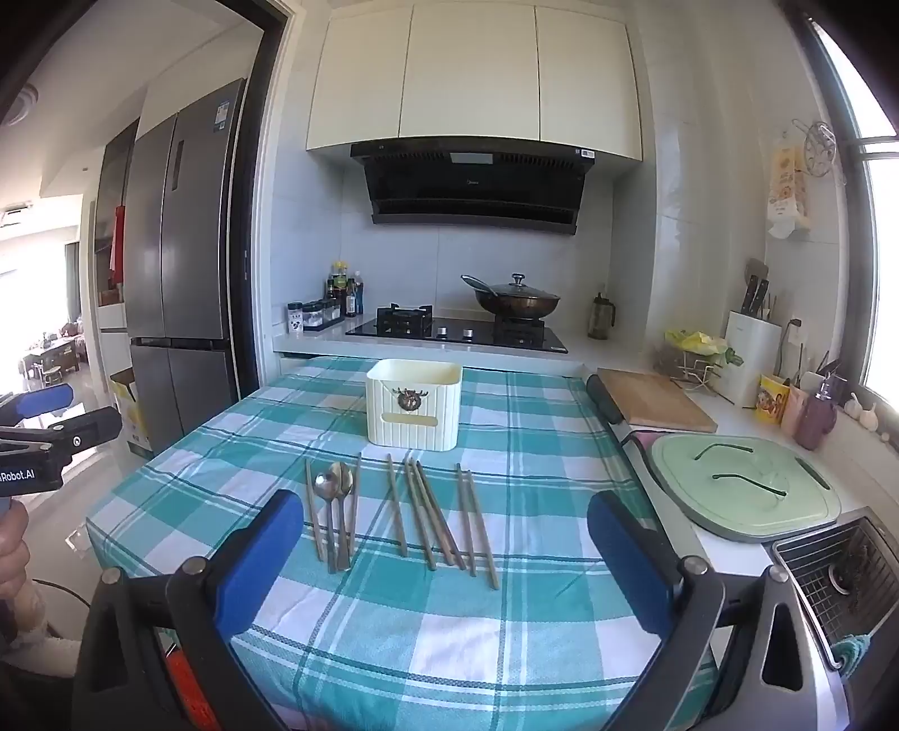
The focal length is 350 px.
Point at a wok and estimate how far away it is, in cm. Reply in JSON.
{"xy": [507, 300], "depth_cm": 111.6}
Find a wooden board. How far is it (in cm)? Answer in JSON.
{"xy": [650, 399], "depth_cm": 65.3}
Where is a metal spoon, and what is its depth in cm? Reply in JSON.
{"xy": [326, 486], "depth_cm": 45.9}
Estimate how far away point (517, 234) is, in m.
1.398
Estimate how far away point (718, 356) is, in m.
0.747
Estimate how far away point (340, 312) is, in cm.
145.7
